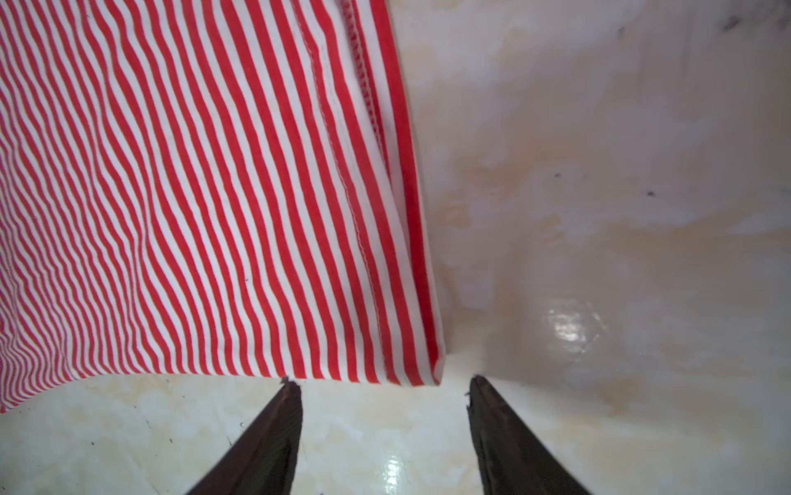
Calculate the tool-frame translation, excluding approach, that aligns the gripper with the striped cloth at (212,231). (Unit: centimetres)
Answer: Go 8.4 centimetres to the left and 3.3 centimetres up.
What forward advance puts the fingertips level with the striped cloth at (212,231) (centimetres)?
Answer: Roughly 5.7 centimetres ahead of the tips.
